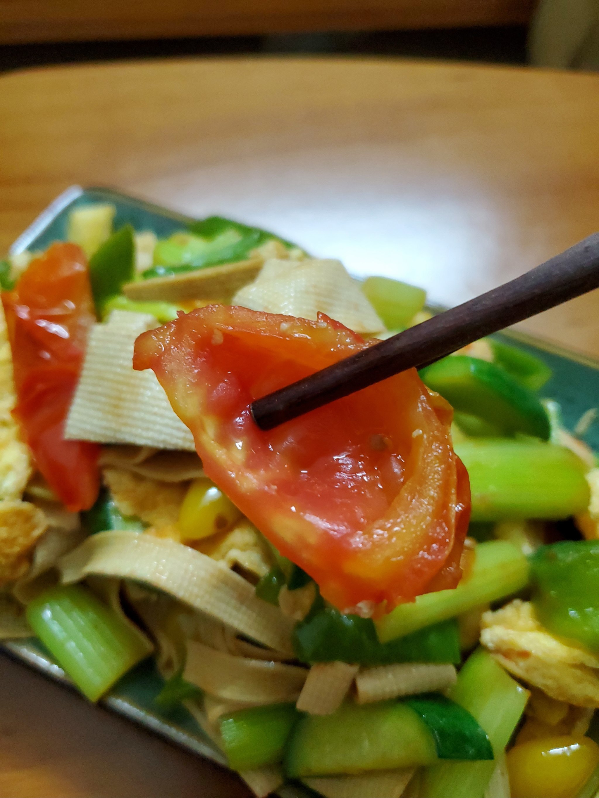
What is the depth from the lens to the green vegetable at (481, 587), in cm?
17.0
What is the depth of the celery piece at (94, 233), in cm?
25.7
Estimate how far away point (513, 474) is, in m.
0.190
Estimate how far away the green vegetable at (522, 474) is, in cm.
19.6
